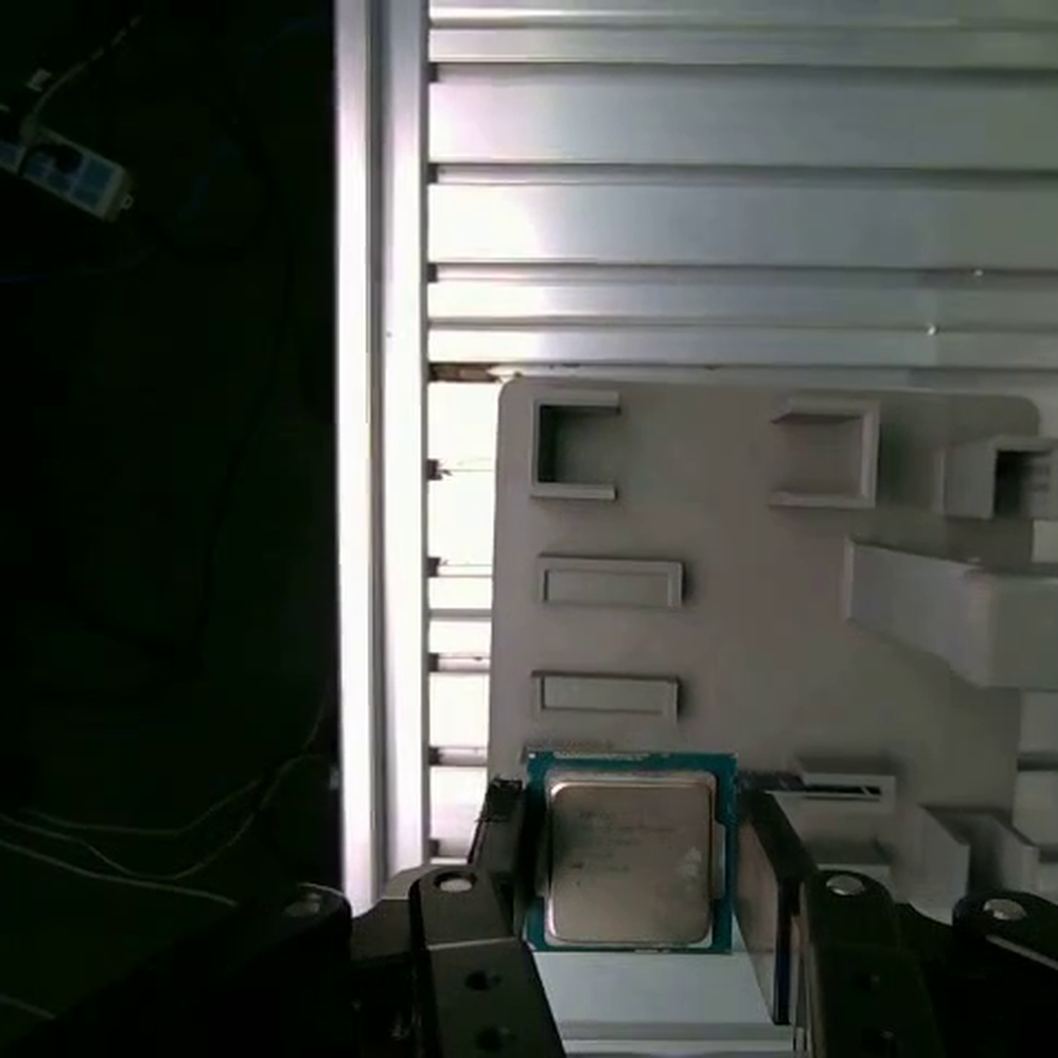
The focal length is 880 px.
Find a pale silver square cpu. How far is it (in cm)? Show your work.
Location: (633, 836)
Opposite edges: (630, 946), (633, 772)
Span in the image = √((633 − 630)² + (946 − 772)²) = 174 px
Physical span ≈ 3.2 cm
Distance from the camera = focal length × physical span ÷ span in the image = 880 × 3.2 ÷ 174 = 16.2 cm
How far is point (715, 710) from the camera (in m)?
0.357
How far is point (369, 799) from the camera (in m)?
0.364
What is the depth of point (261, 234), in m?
1.170
